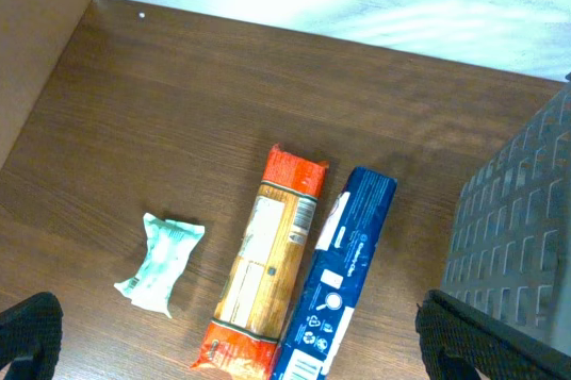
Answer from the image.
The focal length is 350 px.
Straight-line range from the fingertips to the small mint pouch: 14.4 inches.
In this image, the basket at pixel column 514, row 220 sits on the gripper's right.
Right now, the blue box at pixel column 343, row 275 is 12.1 inches from the gripper tips.
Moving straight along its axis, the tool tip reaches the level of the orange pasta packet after 10.9 inches.
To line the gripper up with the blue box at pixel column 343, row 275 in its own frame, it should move 3.9 inches to the right and 7.1 inches down.
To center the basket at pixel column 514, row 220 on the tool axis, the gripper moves 7.8 inches to the right and 2.5 inches down.
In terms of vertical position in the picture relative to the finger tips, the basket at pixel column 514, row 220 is further up.
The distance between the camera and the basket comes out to 10.2 inches.
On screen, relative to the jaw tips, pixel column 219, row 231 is higher.
